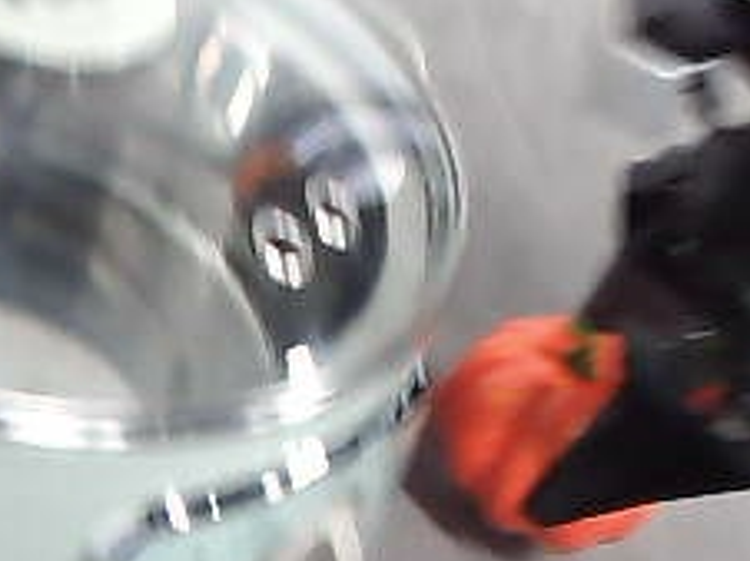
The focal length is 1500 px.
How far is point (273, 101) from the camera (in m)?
0.460
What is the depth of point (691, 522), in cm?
56.4
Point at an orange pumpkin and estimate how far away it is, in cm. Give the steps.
Pixel: (525, 393)
Edges: (516, 318), (557, 550)
Size in pixels = √((557 - 516)² + (550 - 318)²) = 236 px
Physical size ≈ 7.9 cm
Depth = focal length · physical size / size in pixels = 1500 · 7.9 / 236 = 50.2 cm
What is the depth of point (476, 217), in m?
0.659
